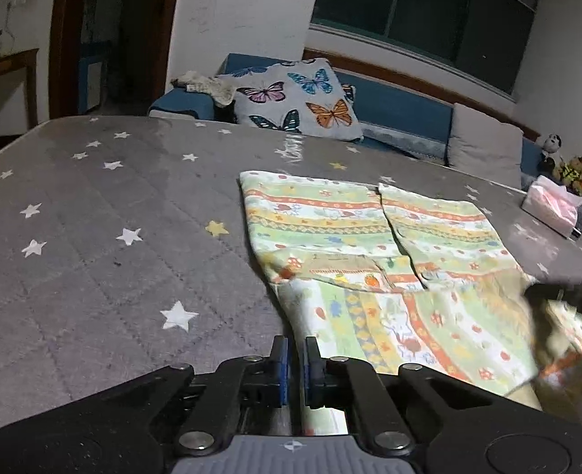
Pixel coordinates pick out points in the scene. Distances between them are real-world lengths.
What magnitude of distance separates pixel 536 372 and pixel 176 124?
0.59 meters

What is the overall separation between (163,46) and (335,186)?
184.4 centimetres

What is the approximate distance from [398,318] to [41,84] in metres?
2.52

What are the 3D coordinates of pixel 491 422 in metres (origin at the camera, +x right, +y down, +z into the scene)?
(0.045, 0.040, 0.057)

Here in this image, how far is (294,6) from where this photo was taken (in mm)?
1620

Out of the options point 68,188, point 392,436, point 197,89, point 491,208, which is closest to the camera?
point 392,436

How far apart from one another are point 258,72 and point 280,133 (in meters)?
1.16

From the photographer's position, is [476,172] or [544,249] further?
[476,172]

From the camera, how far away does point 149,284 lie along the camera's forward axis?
221mm

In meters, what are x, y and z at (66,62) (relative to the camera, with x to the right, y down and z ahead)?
(-1.523, -1.224, 1.685)

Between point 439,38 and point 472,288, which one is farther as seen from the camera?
point 439,38

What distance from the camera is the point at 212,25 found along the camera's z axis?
164.0 cm

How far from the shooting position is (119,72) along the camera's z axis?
2976 mm

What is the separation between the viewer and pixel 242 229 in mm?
300

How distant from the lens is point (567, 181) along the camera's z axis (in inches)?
70.14

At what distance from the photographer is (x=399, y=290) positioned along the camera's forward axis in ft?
0.89

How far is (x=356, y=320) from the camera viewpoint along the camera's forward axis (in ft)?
0.71
